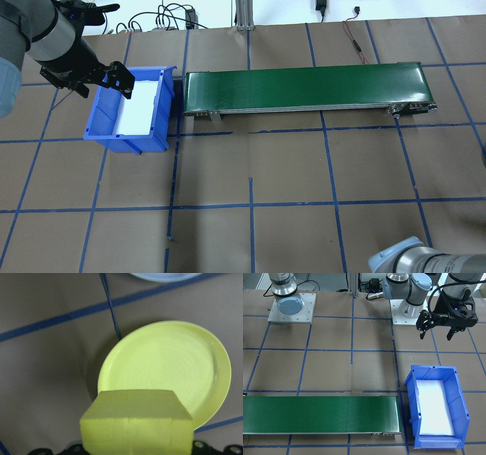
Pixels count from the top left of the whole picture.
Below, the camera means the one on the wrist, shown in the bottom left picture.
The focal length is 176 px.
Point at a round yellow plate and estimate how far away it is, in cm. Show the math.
Pixel: (171, 368)
Edges: (115, 346), (228, 389)
Size in pixels = sqrt((228 - 115)**2 + (389 - 346)**2) = 121 px
Real size ~ 18.7 cm
Depth = focal length * real size / size in pixels = 176 * 18.7 / 121 = 27.2 cm
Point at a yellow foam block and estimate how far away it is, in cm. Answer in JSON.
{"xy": [137, 424], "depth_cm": 10.6}
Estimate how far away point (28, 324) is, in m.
0.234
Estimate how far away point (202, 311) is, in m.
0.245
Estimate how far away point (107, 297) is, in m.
0.229
